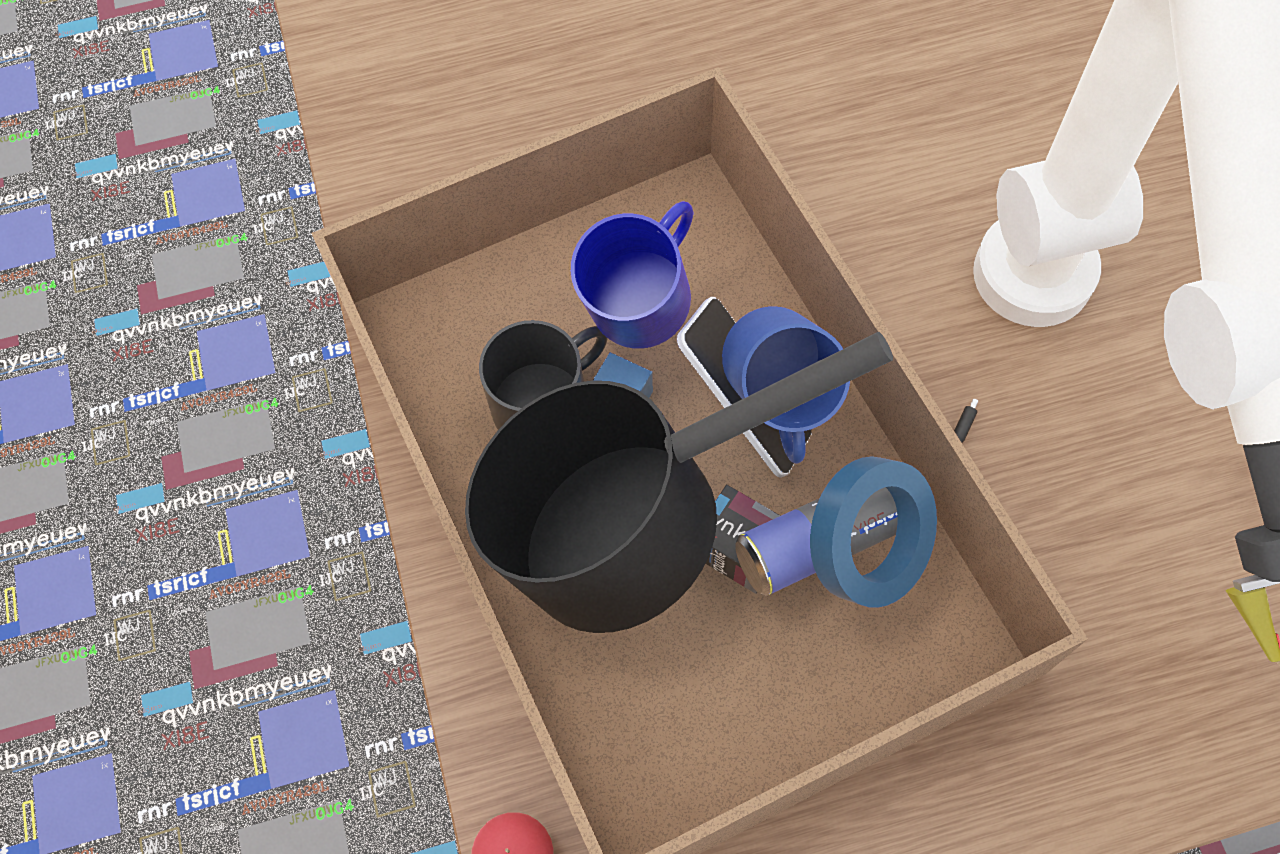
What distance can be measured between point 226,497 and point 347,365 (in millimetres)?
299

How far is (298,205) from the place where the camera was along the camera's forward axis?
2318 mm

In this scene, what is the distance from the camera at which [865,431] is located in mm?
1148

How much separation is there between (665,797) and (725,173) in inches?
23.68

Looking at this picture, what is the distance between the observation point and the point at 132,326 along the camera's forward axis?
2223mm

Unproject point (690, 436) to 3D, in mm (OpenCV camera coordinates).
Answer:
(36, 7, 902)

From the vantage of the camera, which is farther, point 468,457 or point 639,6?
point 639,6

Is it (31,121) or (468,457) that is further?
(31,121)

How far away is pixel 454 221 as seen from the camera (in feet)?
3.854

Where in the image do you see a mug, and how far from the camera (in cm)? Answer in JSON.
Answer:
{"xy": [780, 364], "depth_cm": 107.8}

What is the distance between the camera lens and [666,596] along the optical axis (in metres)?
0.938

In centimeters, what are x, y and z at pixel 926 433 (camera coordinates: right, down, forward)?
(23.8, 0.5, 105.3)

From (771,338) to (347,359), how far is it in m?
1.275

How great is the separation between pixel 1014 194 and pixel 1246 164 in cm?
29.9

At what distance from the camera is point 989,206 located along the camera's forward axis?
124.5 centimetres

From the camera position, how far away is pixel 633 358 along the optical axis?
3.880ft

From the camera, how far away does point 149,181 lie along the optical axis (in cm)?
234.6

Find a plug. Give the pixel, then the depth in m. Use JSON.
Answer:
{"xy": [966, 420], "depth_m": 1.140}

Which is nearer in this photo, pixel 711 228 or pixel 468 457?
pixel 468 457
